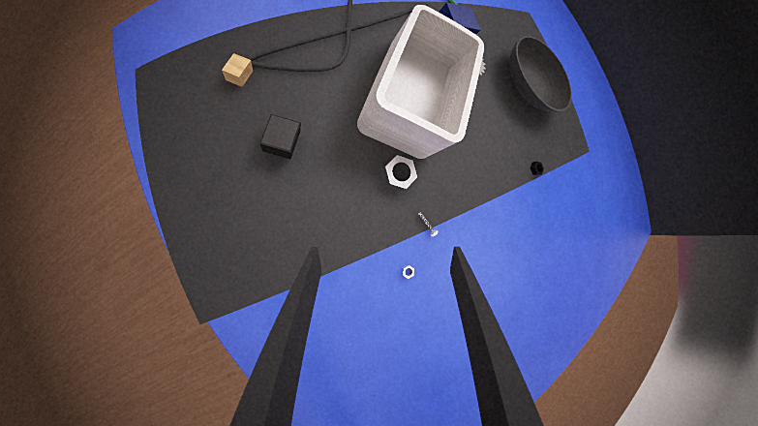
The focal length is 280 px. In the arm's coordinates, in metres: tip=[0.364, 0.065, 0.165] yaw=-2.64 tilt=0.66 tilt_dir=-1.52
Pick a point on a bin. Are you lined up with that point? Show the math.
Bin: pixel (424, 85)
Spot straight below the gripper: (339, 241)
Offset right in the picture ~ 0.100 m
Offset up in the picture ~ 0.189 m
Picture right, in the arm's axes = (cos(yaw), sin(yaw)) = (cos(-2.64), sin(-2.64)) = (-0.877, -0.481)
Picture up, in the arm's axes = (-sin(yaw), cos(yaw)) = (0.481, -0.877)
Move = offset right * picture right + offset up * picture up = 0.100 * (-0.877, -0.481) + 0.189 * (0.481, -0.877) = (0.003, -0.214) m
Goal = tip + move = (0.364, 0.065) + (0.003, -0.214) = (0.367, -0.149) m
Distance to move = sqrt(0.003**2 + (-0.214)**2) = 0.214 m
Lined up (within 0.02 m)? 0.214 >= 0.02, so no
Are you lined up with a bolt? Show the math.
Bolt: pixel (428, 225)
Spot straight below the gripper: (339, 241)
Offset right in the picture ~ 0.098 m
Offset up in the picture ~ 0.017 m
Picture right, in the arm's axes = (cos(yaw), sin(yaw)) = (cos(-2.64), sin(-2.64)) = (-0.877, -0.481)
Picture up, in the arm's axes = (-sin(yaw), cos(yaw)) = (0.481, -0.877)
Move = offset right * picture right + offset up * picture up = 0.098 * (-0.877, -0.481) + 0.017 * (0.481, -0.877) = (-0.078, -0.062) m
Goal = tip + move = (0.364, 0.065) + (-0.078, -0.062) = (0.286, 0.003) m
Distance to move = sqrt((-0.078)**2 + (-0.062)**2) = 0.100 m
Lined up (within 0.02 m)? 0.100 >= 0.02, so no
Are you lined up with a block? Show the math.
Block: pixel (280, 136)
Spot straight below the gripper: (339, 241)
Offset right in the picture ~ -0.063 m
Offset up in the picture ~ 0.098 m
Picture right, in the arm's axes = (cos(yaw), sin(yaw)) = (cos(-2.64), sin(-2.64)) = (-0.877, -0.481)
Picture up, in the arm's axes = (-sin(yaw), cos(yaw)) = (0.481, -0.877)
Move = offset right * picture right + offset up * picture up = -0.063 * (-0.877, -0.481) + 0.098 * (0.481, -0.877) = (0.102, -0.056) m
Goal = tip + move = (0.364, 0.065) + (0.102, -0.056) = (0.466, 0.009) m
Distance to move = sqrt(0.102**2 + (-0.056)**2) = 0.116 m
Lined up (within 0.02 m)? 0.116 >= 0.02, so no
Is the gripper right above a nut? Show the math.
Nut: pixel (410, 272)
Spot straight below the gripper: (339, 241)
Offset right in the picture ~ 0.078 m
Offset up in the picture ~ -0.036 m
Picture right, in the arm's axes = (cos(yaw), sin(yaw)) = (cos(-2.64), sin(-2.64)) = (-0.877, -0.481)
Picture up, in the arm's axes = (-sin(yaw), cos(yaw)) = (0.481, -0.877)
Move = offset right * picture right + offset up * picture up = 0.078 * (-0.877, -0.481) + (-0.036) * (0.481, -0.877) = (-0.086, -0.006) m
Goal = tip + move = (0.364, 0.065) + (-0.086, -0.006) = (0.278, 0.059) m
Distance to move = sqrt((-0.086)**2 + (-0.006)**2) = 0.086 m
Lined up (within 0.02 m)? 0.086 >= 0.02, so no
